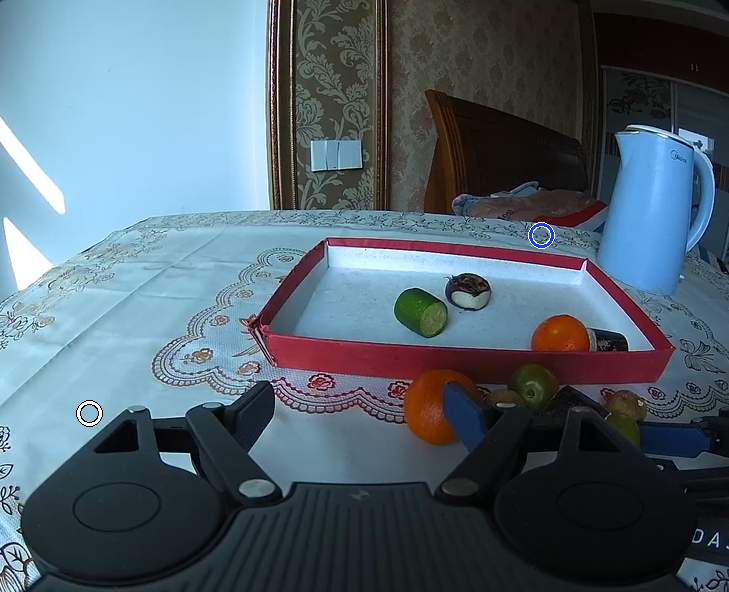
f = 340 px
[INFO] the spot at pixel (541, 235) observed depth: 0.571 meters
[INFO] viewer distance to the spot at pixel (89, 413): 0.172 meters
